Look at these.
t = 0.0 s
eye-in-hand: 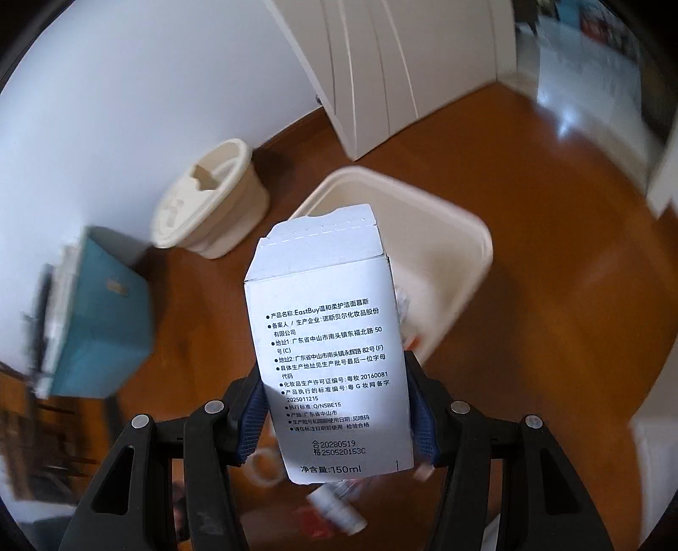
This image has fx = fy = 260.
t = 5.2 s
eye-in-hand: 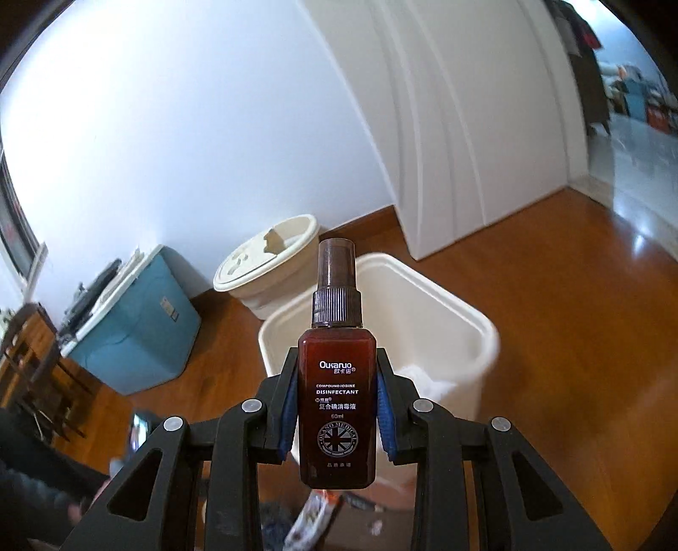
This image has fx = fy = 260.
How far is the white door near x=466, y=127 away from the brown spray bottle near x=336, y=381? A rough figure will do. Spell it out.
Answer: twenty-nine inches
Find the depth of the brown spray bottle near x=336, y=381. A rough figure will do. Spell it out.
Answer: four inches
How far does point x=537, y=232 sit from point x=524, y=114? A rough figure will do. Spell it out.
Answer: sixteen inches
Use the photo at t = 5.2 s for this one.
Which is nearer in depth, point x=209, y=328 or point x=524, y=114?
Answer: point x=524, y=114
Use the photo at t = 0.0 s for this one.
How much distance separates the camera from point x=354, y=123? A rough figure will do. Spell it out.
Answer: twenty-four inches
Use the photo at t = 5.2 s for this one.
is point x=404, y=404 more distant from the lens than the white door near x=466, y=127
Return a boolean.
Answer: false
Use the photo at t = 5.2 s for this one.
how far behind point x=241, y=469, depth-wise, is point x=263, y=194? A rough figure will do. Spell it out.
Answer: thirty-one inches
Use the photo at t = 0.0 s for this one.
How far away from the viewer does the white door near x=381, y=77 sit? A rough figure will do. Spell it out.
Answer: twenty-one inches
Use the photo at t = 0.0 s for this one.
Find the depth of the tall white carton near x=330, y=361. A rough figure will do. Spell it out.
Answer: four inches
